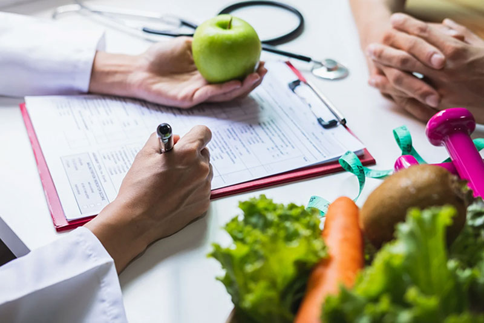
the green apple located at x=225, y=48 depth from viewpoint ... 0.75 m
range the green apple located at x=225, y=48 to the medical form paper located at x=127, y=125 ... 0.12 m
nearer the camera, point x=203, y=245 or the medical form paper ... point x=203, y=245
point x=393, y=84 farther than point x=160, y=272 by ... 0.16 m
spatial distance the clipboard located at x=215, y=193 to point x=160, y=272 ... 0.10 m
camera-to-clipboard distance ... 0.67 m
